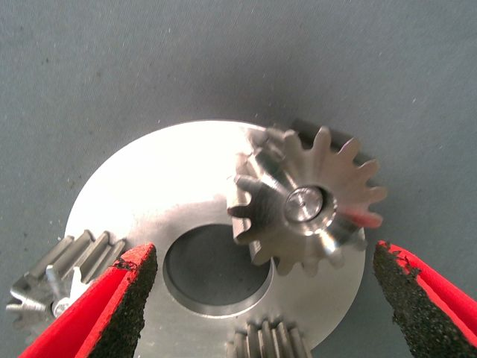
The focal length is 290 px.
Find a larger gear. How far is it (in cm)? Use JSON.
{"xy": [300, 205], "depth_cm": 8.7}
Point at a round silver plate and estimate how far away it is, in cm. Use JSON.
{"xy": [161, 188], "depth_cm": 11.1}
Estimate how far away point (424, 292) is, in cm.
7.2
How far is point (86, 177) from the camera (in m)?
0.12
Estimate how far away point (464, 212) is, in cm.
14.3
